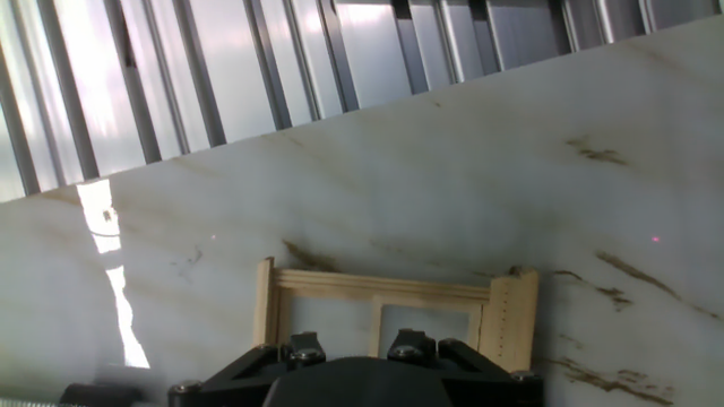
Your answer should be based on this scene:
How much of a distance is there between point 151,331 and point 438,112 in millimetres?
212

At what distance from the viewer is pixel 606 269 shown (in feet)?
0.913

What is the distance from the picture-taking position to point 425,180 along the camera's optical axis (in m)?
0.285

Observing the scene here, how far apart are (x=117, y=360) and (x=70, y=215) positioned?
0.299 ft

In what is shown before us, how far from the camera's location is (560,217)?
0.279 meters

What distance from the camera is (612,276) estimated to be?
27.8 cm

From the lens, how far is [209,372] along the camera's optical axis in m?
0.304

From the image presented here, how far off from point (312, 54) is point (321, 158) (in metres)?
0.059

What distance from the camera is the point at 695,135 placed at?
0.269m

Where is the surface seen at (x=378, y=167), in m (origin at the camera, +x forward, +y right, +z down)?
(0.287, 0.007, -0.017)

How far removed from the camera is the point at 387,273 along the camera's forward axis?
290 mm

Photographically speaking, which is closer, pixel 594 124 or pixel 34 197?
pixel 594 124

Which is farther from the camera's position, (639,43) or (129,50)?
(129,50)

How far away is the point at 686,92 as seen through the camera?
0.268m

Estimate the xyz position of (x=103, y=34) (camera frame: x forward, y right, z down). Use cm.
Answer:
(29.9, -15.3, -9.6)

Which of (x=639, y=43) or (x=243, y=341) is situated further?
(x=243, y=341)

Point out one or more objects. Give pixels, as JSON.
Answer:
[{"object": "window", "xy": [385, 296]}]

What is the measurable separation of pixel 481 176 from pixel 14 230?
0.280m
